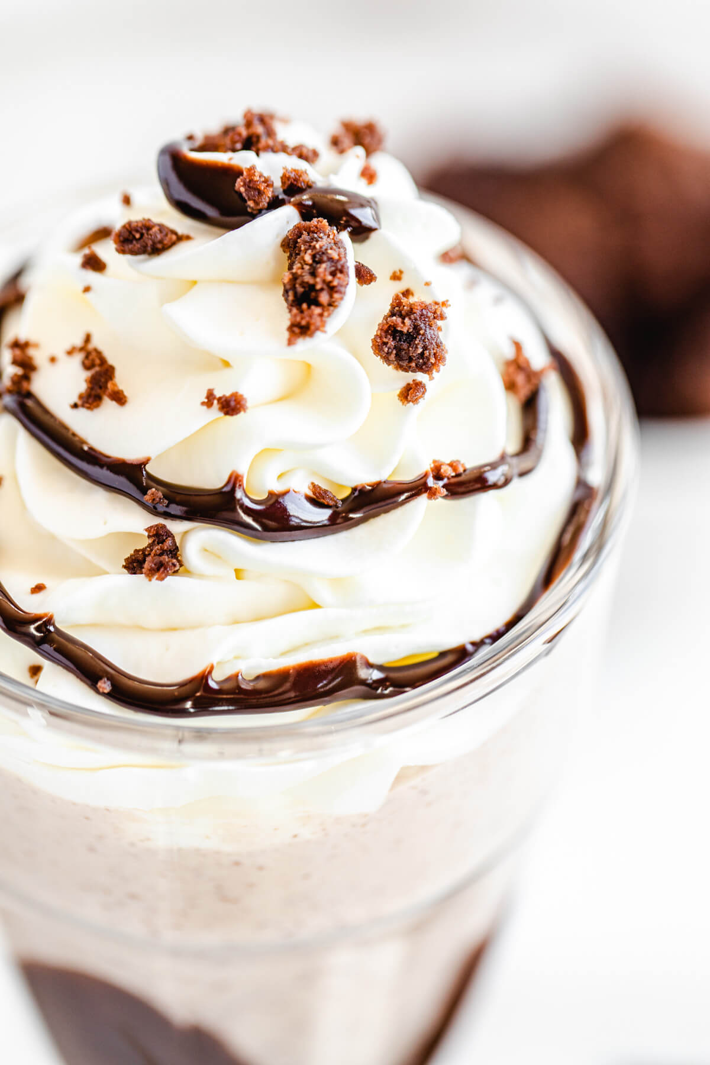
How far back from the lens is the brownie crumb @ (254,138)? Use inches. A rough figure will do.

Somewhere near 8in.

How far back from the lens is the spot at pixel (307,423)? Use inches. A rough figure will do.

Somewhere near 8in.

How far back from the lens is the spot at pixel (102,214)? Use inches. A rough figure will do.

Somewhere near 9in.

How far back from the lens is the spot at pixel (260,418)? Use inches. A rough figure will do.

Somewhere near 8in.

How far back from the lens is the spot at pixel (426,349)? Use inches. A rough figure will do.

Somewhere near 8in.

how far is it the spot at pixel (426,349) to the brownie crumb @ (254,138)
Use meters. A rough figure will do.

Somewhere around 0.04m.

